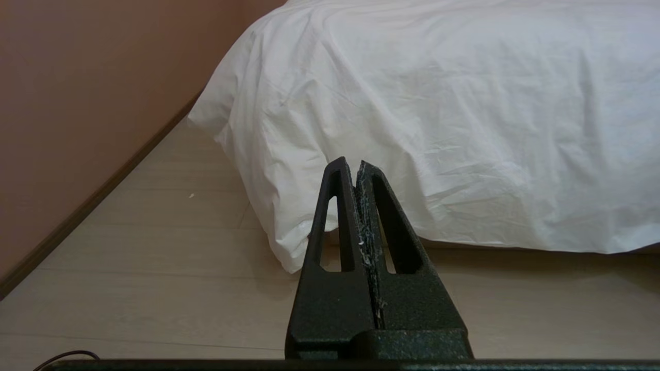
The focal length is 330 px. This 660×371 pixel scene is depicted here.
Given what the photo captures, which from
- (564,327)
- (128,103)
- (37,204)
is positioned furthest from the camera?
(128,103)

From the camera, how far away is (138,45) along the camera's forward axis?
4.662 feet

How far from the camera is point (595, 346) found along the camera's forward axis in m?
0.72

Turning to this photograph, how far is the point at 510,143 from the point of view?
0.61m

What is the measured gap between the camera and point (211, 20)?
2.09 metres

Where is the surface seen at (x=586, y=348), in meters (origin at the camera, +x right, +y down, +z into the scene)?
(0.556, 0.353, 0.721)

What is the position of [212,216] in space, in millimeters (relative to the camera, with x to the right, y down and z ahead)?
(-402, 101, 1135)

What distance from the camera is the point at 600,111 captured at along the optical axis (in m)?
0.60

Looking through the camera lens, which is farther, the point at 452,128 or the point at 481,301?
the point at 481,301

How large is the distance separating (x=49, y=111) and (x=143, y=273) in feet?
1.94

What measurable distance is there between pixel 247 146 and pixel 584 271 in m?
0.92

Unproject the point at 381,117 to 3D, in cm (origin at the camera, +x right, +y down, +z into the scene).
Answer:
(9.1, -12.4, 60.1)

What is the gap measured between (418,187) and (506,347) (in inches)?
16.87

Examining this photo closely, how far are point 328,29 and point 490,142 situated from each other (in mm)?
373

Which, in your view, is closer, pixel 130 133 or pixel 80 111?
pixel 80 111

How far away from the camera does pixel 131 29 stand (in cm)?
137.5

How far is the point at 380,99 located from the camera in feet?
2.00

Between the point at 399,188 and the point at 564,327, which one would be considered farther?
the point at 564,327

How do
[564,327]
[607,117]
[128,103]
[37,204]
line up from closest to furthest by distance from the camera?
[607,117]
[564,327]
[37,204]
[128,103]

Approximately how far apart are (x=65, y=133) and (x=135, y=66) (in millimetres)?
469

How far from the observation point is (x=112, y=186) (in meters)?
1.27

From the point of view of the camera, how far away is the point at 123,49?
1.33m

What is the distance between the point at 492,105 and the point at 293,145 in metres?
0.37
